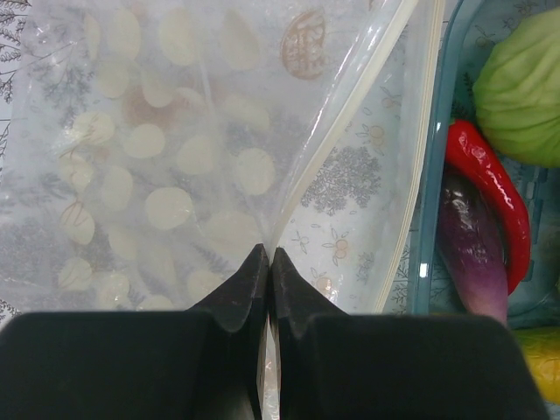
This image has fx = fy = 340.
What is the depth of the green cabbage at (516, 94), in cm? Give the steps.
Physical size ≈ 8.7 cm
Edge pixels: (516, 29), (516, 159)
Size in the image = 159 - 29 = 130 px
Distance from the camera = focal length · physical size / size in the image = 340 · 8.7 / 130 = 22.8 cm
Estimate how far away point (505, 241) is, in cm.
26.5
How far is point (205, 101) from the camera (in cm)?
26.2
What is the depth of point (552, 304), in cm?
30.9
